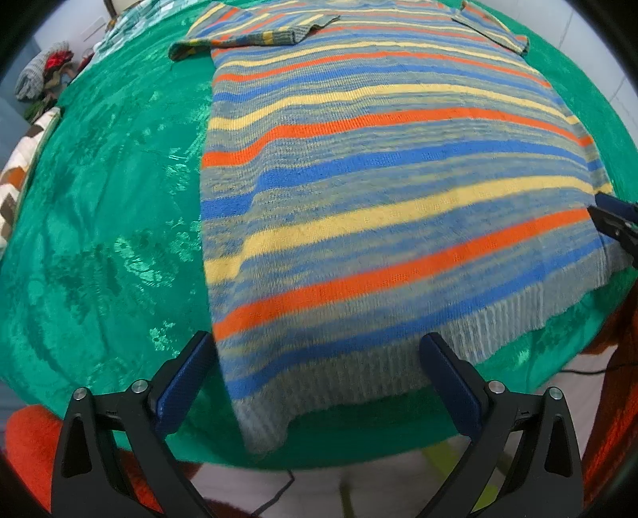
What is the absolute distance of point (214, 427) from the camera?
89mm

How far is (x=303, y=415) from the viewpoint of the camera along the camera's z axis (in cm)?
9.2

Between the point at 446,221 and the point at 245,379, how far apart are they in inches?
4.28

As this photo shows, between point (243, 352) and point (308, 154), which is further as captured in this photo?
point (308, 154)

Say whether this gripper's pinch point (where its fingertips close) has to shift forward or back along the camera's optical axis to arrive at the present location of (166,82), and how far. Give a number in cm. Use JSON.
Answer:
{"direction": "forward", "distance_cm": 2.8}

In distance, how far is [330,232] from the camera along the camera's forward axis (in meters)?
0.10

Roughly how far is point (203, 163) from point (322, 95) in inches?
3.14

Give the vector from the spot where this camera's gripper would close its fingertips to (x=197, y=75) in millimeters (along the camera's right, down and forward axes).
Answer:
(-105, -201, 22)

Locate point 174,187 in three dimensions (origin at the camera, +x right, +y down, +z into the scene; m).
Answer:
(-0.077, -0.040, 0.114)

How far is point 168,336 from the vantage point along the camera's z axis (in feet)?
0.31

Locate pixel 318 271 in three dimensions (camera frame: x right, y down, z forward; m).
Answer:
(0.001, 0.004, 0.097)

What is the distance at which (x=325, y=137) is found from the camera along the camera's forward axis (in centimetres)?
11.2

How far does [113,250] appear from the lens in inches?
4.19

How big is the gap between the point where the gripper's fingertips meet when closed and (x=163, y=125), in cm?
17.3

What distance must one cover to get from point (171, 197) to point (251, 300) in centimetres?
7.5

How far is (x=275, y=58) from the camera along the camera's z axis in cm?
14.5

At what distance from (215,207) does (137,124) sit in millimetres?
138

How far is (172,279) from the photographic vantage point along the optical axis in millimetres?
101

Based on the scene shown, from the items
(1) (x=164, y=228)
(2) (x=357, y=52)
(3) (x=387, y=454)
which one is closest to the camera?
(3) (x=387, y=454)

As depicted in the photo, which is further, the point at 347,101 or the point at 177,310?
the point at 347,101

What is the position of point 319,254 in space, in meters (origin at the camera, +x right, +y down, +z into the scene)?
(0.001, -0.003, 0.098)

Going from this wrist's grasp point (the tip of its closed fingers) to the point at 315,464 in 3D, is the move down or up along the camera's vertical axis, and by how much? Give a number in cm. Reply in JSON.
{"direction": "down", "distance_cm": 5.8}

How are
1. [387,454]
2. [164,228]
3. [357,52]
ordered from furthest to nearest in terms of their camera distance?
[357,52], [164,228], [387,454]

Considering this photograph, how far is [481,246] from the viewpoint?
0.10 m

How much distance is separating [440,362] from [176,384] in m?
0.10

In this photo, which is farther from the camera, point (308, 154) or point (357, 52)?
point (357, 52)

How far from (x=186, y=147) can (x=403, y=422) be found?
0.613 ft
